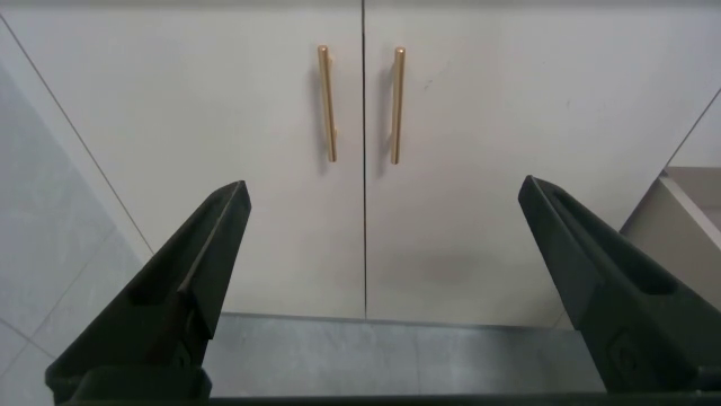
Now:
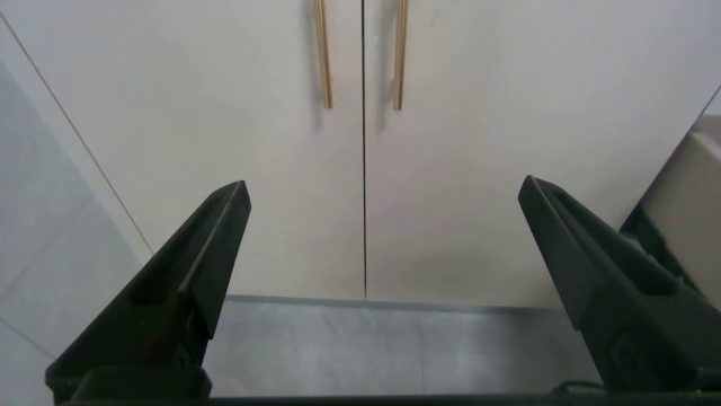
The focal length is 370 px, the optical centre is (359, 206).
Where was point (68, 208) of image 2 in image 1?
[93, 240]
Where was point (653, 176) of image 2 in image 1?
[628, 215]
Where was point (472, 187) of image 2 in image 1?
[463, 224]
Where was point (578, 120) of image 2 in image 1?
[558, 169]
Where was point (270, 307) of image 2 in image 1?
[276, 322]
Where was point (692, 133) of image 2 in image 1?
[661, 179]
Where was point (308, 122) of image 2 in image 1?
[313, 169]
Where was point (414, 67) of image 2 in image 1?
[409, 125]
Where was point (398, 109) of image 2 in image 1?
[395, 163]
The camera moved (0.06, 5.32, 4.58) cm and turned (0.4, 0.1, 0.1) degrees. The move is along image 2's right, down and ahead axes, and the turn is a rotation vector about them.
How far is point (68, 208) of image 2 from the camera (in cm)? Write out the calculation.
Same point in image 1: (93, 240)
Lens distortion: small
Without the rotation = (93, 240) rotated by (-0.4, -0.1, -0.1) degrees = (92, 243)
Shift in y = 243 - 208 = 35 px
Pixels from centre = 243 - 206 = 37 px
Depth = (focal length * move down - pixels from centre * move ahead) / shift = (370 * 5.32 - 37 * 4.58) / 35 = (1968.4 - 169.46) / 35 = 1798.94 / 35 = 51.4 cm
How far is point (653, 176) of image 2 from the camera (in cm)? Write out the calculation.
Same point in image 1: (628, 215)
Lens distortion: small
Without the rotation = (628, 215) rotated by (-0.4, -0.1, -0.1) degrees = (627, 217)
Shift in y = 217 - 176 = 41 px
Pixels from centre = 217 - 206 = 11 px
Depth = (focal length * move down - pixels from centre * move ahead) / shift = (370 * 5.32 - 11 * 4.58) / 41 = (1968.4 - 50.38) / 41 = 1918.02 / 41 = 46.8 cm
